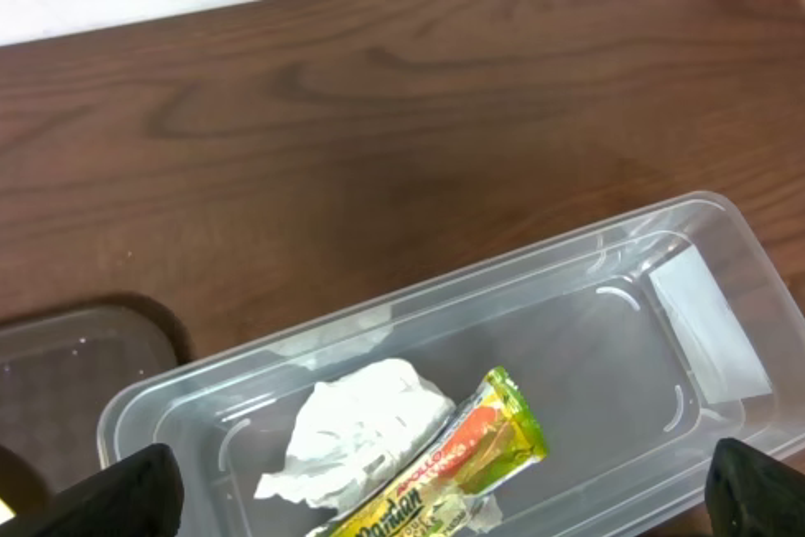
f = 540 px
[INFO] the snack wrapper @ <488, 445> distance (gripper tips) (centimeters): 19.4
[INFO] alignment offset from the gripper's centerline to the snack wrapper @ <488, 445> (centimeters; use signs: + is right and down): 2.8, 11.8
